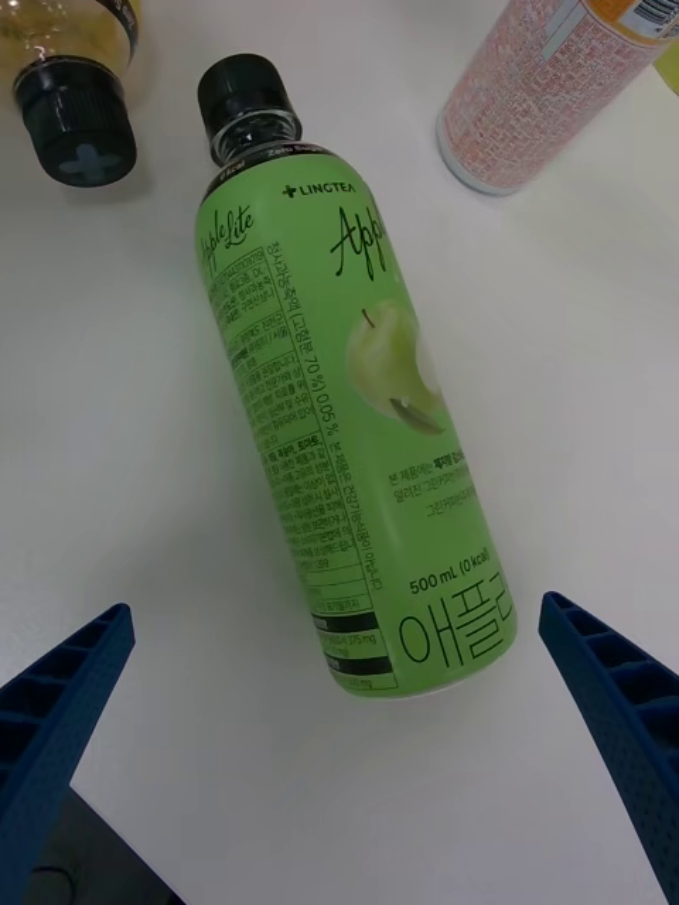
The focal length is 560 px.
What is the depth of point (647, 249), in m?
0.28
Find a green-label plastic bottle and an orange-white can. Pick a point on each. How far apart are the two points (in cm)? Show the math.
Green-label plastic bottle: at (331, 437), depth ≈ 15.6 cm
Orange-white can: at (545, 86), depth ≈ 19.5 cm
Offset in the image plane ≈ 14.7 cm
Depth offset = 19.5 - 15.6 = 3.9 cm
Distance = sqrt(offset in the image plane^2 + depth offset^2) = sqrt(14.7^2 + 3.9^2) = 15.2 cm
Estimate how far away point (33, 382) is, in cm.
18.9
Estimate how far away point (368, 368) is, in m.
0.16
